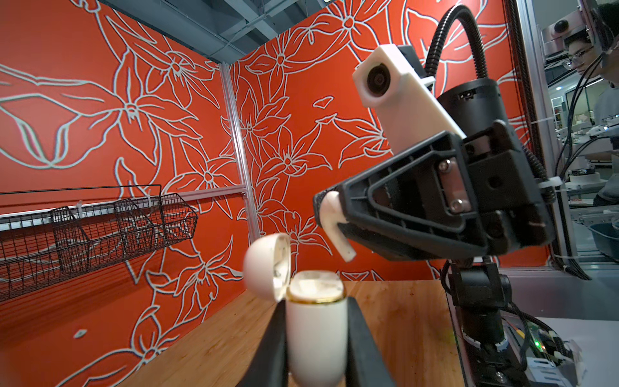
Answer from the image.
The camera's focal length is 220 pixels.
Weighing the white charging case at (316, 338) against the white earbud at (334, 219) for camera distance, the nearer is the white charging case.
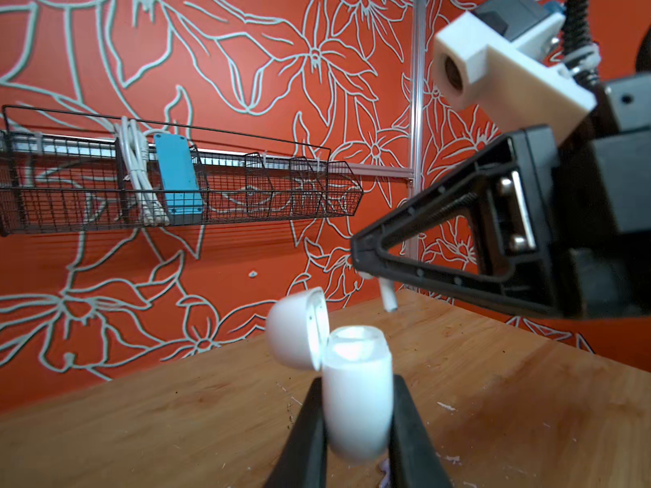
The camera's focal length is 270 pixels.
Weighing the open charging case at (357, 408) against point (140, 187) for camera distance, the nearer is the open charging case at (357, 408).
